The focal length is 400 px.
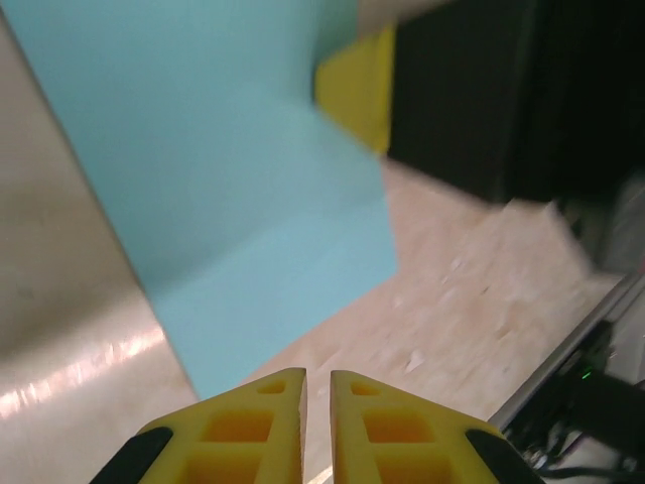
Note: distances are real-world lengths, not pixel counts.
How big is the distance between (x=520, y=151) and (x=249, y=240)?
0.085m

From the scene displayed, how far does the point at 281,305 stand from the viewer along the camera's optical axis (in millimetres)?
148

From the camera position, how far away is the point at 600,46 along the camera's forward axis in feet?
0.298

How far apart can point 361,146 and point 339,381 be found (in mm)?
100

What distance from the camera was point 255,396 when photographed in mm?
76

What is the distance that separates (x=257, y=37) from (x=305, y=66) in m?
0.019

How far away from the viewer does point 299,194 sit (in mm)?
142

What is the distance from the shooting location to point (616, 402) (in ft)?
1.101

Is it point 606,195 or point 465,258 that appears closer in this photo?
point 606,195

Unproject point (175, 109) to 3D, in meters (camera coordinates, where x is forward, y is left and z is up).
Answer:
(0.110, 0.039, 0.038)

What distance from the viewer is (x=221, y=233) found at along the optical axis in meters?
0.127

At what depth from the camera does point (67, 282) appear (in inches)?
4.04

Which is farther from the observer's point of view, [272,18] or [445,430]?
[272,18]

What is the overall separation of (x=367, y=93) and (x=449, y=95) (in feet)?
0.074

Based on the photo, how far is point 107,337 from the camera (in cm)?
11.2

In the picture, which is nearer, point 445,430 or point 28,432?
point 445,430

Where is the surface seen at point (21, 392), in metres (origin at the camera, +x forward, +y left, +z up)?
(0.102, 0.076, -0.038)
